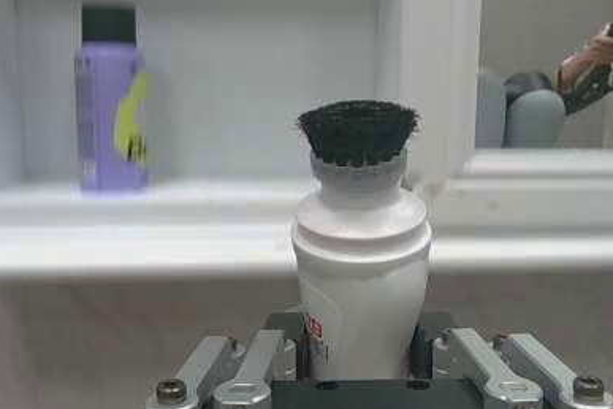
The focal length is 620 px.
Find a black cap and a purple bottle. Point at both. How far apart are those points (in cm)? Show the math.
Black cap: pixel (106, 22), depth: about 39.9 cm
Purple bottle: pixel (110, 62), depth: about 38.7 cm
Offset across the image: about 2.9 cm
Depth offset = 39.9 - 38.7 = 1.2 cm
Total distance = sqrt(offset across the image^2 + depth offset^2) = sqrt(2.9^2 + 1.2^2) = 3.1 cm
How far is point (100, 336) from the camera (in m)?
0.471
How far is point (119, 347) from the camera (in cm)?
47.4
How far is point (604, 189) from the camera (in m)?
0.409
